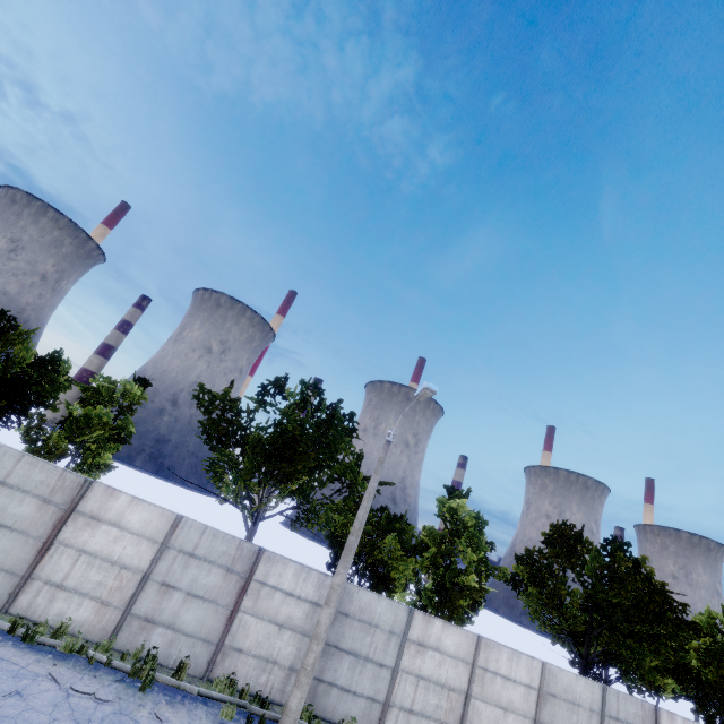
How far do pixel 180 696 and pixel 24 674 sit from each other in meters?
3.63

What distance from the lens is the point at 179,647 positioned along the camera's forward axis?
10758 mm

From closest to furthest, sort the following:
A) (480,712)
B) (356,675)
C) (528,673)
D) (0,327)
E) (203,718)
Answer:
(203,718) < (356,675) < (480,712) < (528,673) < (0,327)

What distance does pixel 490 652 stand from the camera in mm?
13328

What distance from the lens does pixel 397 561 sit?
16047mm

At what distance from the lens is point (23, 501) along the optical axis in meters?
10.6

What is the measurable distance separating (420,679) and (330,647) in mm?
3391

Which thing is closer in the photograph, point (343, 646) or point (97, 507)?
point (97, 507)

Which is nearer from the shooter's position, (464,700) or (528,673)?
(464,700)

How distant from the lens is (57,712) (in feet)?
24.4

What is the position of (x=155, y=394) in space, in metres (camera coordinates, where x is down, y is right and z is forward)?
(7.00, -44.84, 78.62)

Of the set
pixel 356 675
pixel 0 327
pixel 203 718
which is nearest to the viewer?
pixel 203 718

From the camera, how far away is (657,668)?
17656 millimetres

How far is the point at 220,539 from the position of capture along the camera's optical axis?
11.9 metres

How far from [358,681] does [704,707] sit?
78.8 feet

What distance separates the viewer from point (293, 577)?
12.1 meters

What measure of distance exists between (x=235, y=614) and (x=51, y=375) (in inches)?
547

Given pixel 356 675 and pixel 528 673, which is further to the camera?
pixel 528 673

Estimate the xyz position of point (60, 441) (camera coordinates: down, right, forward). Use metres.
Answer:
(3.36, -12.69, 15.23)

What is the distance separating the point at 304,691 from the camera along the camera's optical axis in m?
10.1

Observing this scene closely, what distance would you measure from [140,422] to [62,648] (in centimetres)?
7497

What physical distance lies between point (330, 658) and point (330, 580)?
7.37 feet

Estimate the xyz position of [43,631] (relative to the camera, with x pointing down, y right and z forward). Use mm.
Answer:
(6976, -8233, 9359)
